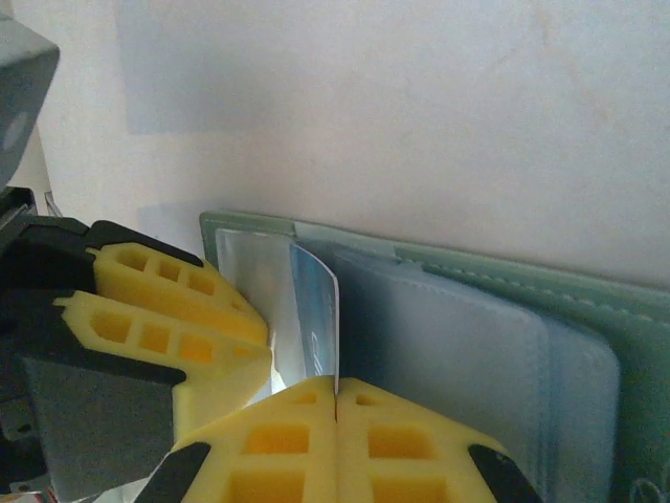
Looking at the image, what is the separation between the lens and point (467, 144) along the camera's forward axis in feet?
0.262

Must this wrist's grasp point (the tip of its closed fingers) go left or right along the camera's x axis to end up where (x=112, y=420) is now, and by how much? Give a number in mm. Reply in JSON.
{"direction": "left", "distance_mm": 58}

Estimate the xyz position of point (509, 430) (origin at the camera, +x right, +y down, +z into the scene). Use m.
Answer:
(0.036, 0.037, 0.084)

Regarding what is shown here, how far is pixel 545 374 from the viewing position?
0.074 m

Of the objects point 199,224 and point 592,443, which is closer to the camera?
point 592,443

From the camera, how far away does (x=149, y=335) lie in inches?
4.57

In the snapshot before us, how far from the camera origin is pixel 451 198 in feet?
0.280

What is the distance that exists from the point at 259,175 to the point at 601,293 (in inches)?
4.18

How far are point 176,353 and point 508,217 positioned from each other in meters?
0.091

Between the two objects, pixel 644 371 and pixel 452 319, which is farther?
pixel 452 319

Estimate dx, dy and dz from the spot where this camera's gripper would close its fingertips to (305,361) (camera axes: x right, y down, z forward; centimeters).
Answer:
(-1.1, 0.3, 4.2)

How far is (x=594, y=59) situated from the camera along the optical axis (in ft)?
0.201

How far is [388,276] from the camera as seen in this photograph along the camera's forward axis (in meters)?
0.101

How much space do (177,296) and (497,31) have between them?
11.5cm

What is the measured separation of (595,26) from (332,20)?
60mm

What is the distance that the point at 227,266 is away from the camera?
17.0cm

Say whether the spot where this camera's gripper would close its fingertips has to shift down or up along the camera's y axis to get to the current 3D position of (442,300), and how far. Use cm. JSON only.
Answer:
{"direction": "up", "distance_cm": 2.3}

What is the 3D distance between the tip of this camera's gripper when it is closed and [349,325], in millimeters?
27

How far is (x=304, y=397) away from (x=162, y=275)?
85 mm

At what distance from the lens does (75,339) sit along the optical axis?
0.100 metres

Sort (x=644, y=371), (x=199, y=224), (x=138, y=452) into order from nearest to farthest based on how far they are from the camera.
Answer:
(x=644, y=371), (x=138, y=452), (x=199, y=224)

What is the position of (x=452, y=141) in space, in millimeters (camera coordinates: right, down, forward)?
(24, -22, 82)

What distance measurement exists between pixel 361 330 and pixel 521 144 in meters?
0.063

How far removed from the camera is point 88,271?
0.412ft

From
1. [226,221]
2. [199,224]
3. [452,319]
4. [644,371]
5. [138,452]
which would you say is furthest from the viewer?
[199,224]

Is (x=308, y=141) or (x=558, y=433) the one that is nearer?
(x=558, y=433)

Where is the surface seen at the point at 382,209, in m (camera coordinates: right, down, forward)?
(0.012, -0.010, 0.101)
